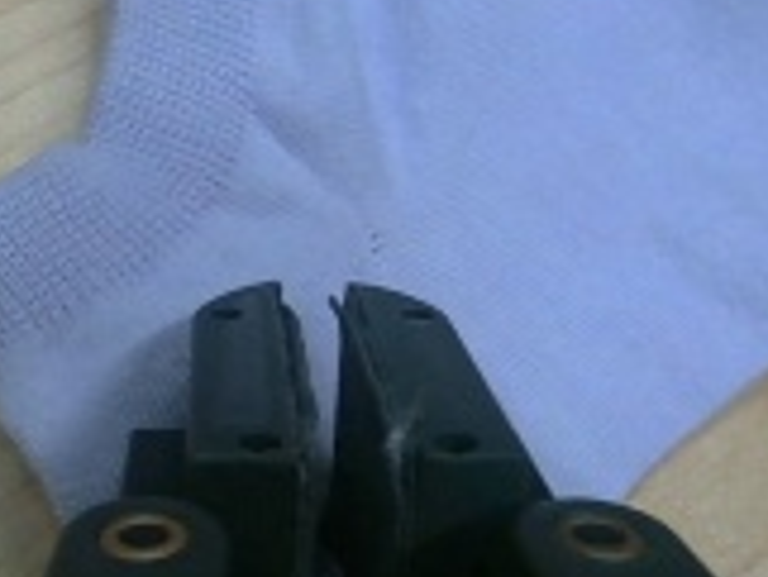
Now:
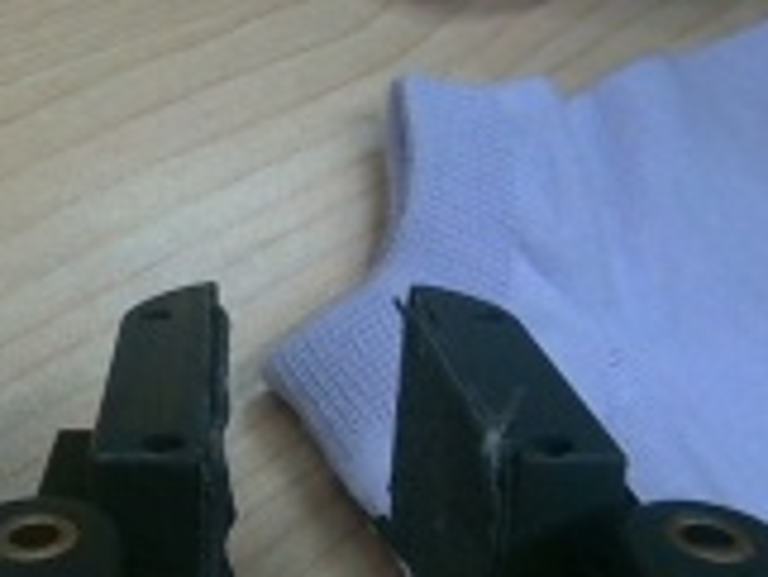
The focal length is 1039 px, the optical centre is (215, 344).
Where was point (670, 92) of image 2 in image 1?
out of view
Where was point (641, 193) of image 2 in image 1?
[424, 43]
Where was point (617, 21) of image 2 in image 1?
out of view
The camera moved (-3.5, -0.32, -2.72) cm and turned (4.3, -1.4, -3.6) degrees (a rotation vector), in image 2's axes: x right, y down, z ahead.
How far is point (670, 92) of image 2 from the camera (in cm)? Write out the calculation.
Match in image 1: out of view, so can't triangulate
Estimated depth ≈ 17.4 cm
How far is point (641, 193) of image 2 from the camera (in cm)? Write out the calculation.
Match in image 1: (424, 43)
Lens distortion: small
With the camera's turn undone = (424, 43) rotated by (-4.3, 1.4, 3.6) degrees = (462, 139)
Parallax in x = 462 − 641 = -179 px
Pixels from centre = 462 − 215 = 247 px
Depth = (focal length × move right − pixels from centre × move ahead) / parallax = (1039 × (-3.5) − 247 × (-2.72)) / (-179) = (-3636.5 − (-671.84)) / (-179) = -2964.66 / (-179) = 16.6 cm
